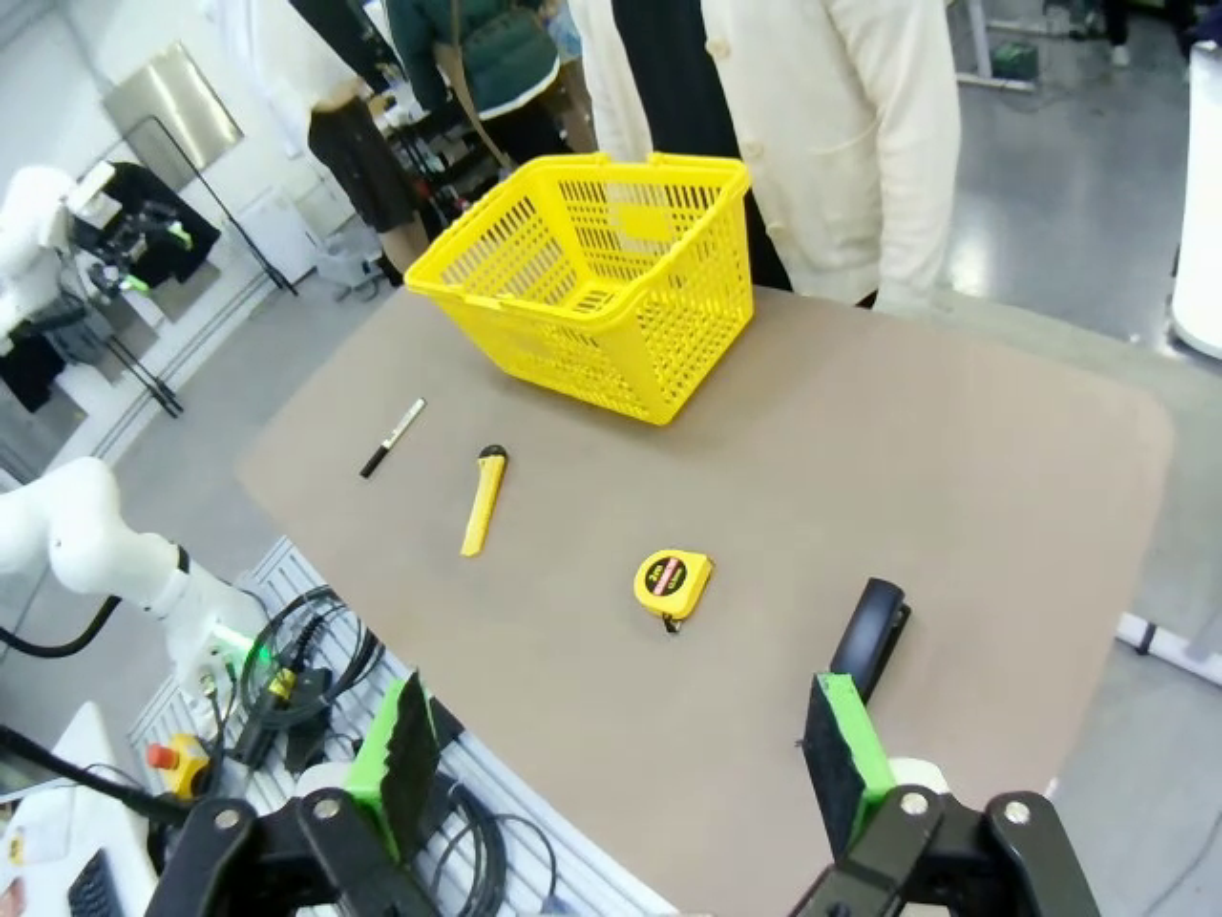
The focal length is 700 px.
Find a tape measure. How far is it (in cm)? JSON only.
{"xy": [673, 577], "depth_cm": 58.4}
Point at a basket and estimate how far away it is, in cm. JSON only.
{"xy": [596, 276], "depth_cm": 91.0}
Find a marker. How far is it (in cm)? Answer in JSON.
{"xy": [413, 411], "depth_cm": 104.3}
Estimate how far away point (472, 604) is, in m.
0.76
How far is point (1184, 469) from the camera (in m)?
1.07
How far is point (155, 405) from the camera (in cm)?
368.9
